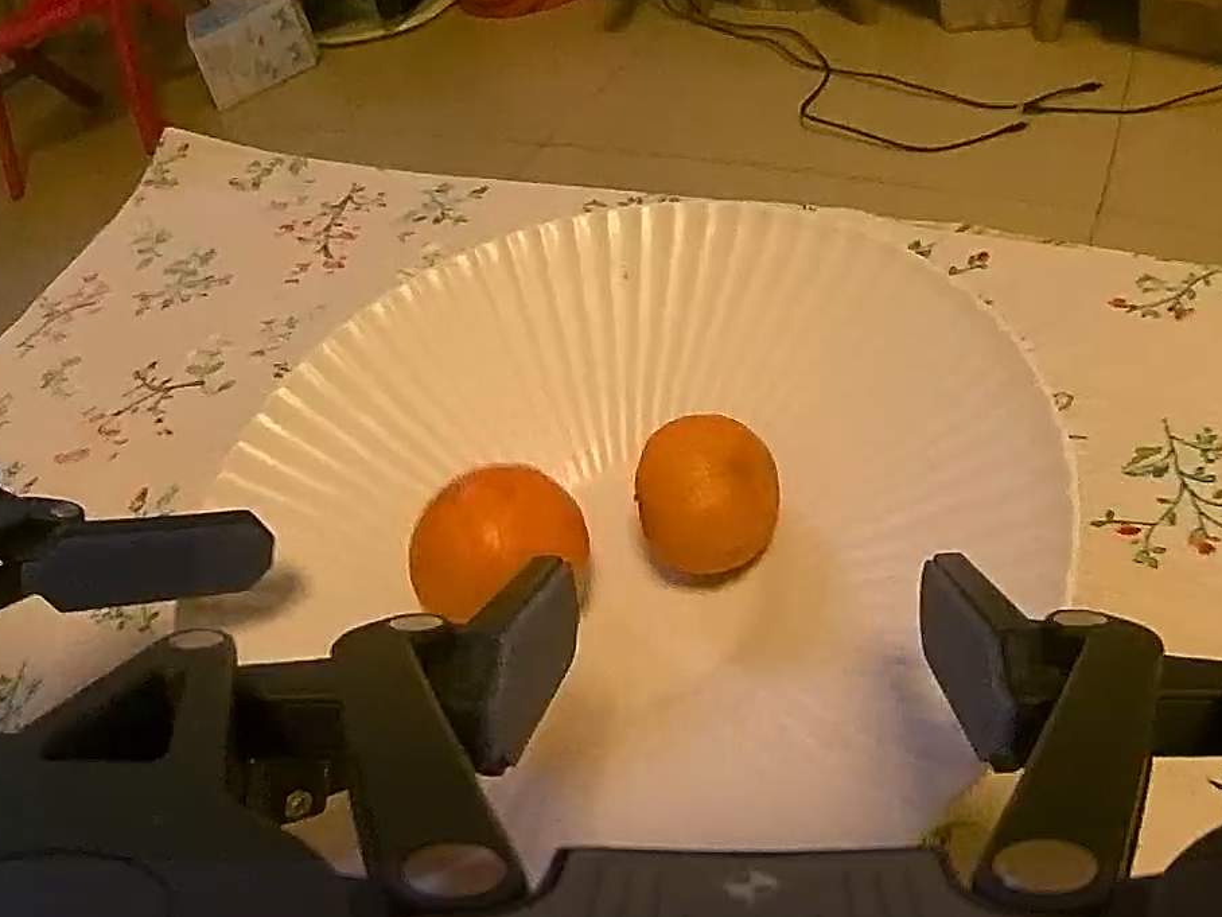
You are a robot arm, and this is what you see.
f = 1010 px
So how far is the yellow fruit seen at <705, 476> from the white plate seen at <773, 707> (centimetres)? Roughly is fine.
Approximately 5 cm
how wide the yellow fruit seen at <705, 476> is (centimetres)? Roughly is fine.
Approximately 3 cm
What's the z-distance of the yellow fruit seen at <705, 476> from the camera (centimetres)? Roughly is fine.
Approximately 23 cm
